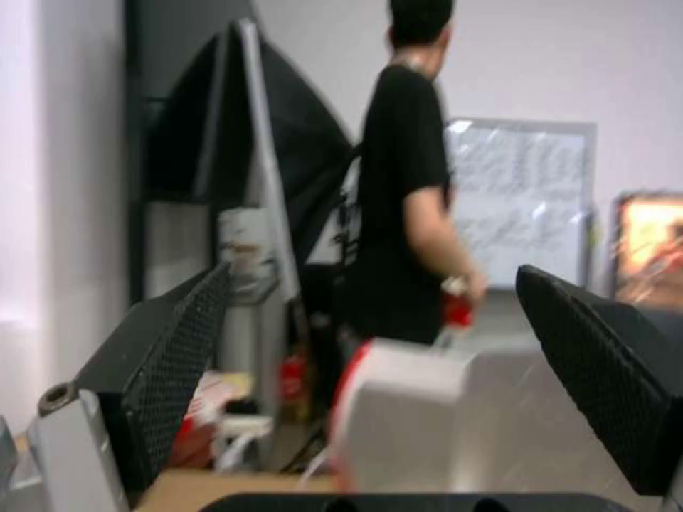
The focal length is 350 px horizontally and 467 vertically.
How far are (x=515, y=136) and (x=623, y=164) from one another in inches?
31.56

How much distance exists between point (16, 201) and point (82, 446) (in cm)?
79.2

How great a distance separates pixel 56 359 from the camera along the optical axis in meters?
0.671

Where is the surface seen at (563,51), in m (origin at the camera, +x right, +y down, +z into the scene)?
(1.563, -1.097, 2.432)

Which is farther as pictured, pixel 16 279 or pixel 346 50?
pixel 346 50

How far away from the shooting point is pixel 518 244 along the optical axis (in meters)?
2.554

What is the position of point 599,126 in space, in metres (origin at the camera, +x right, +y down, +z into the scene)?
(1.841, -0.702, 2.460)

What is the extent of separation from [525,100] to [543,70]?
0.203m

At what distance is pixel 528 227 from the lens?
2.534m

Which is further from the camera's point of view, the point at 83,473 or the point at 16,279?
the point at 16,279

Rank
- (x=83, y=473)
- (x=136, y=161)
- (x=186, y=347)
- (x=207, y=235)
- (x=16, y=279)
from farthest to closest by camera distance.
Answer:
(x=207, y=235)
(x=136, y=161)
(x=16, y=279)
(x=186, y=347)
(x=83, y=473)

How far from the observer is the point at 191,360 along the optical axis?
0.094 metres

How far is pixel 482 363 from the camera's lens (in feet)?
1.043

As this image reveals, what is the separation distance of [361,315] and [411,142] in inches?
15.30

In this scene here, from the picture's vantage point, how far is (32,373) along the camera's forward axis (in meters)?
0.633

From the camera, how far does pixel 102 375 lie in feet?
0.233

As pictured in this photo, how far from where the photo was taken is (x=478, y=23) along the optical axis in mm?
2458

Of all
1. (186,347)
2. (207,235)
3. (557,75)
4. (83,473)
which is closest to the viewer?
(83,473)

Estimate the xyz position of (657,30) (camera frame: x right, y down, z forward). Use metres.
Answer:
(2.195, -1.186, 2.398)

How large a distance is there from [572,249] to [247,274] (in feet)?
7.541

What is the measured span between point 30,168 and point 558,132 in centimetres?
284.7

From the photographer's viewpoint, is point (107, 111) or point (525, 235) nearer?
point (107, 111)

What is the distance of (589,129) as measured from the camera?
2.450 m
